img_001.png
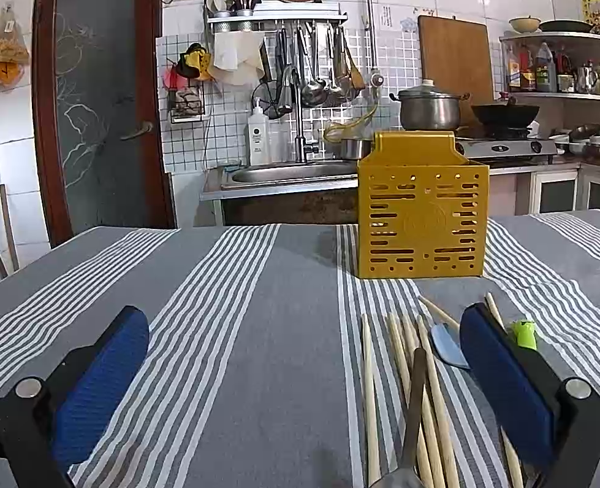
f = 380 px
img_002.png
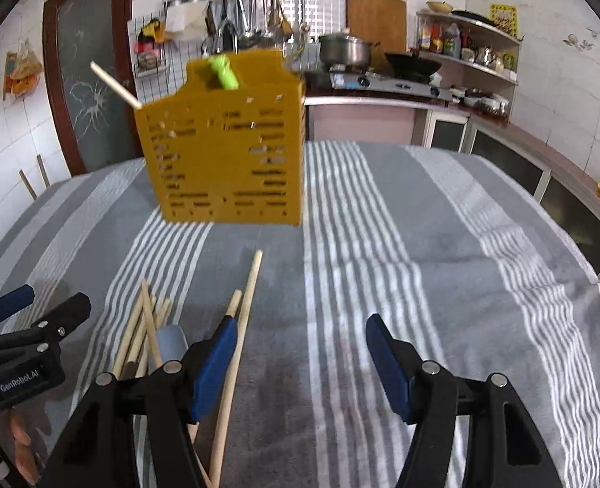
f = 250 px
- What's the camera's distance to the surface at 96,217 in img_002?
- About 10.1 inches.
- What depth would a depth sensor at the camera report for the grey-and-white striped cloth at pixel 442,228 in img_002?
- About 8.8 inches.
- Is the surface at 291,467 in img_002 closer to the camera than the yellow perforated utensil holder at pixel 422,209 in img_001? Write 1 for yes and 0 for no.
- 1
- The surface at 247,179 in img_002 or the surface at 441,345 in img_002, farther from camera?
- The surface at 247,179 in img_002.
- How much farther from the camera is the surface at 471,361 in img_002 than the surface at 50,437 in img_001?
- 2.6 inches.
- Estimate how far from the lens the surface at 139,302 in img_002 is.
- About 6.5 inches.
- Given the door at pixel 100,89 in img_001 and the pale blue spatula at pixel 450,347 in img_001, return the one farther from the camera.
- The door.
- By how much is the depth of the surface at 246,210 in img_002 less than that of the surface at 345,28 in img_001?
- 49.1 inches.
